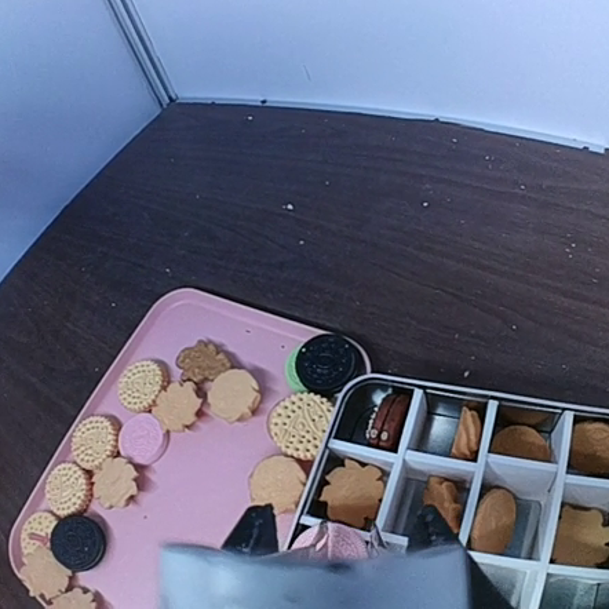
From the camera's view, to sweep the pale pink round cookie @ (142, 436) away from the gripper, do you sweep to the right?
[A] yes
[B] no
Answer:
B
Select true or false: in the wrist camera view, the gripper is to the left of the pale pink round cookie.
[A] false
[B] true
Answer:
A
